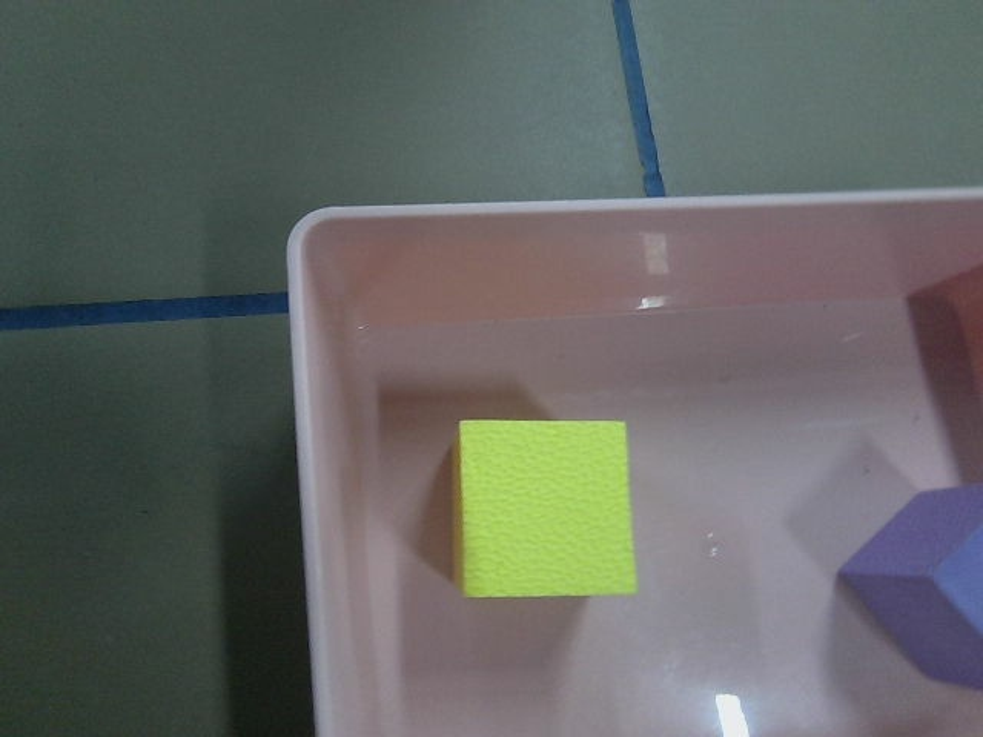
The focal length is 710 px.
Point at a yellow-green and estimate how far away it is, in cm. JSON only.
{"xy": [541, 484], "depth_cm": 25.5}
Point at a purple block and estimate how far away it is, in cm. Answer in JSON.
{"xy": [916, 575], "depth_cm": 27.4}
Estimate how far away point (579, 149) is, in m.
0.364
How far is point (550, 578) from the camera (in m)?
0.247
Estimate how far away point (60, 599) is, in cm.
28.8
